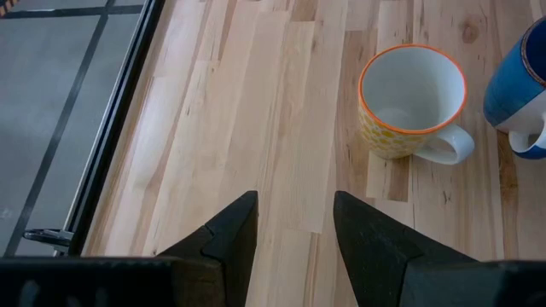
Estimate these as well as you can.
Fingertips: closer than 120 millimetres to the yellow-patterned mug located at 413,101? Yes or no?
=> no
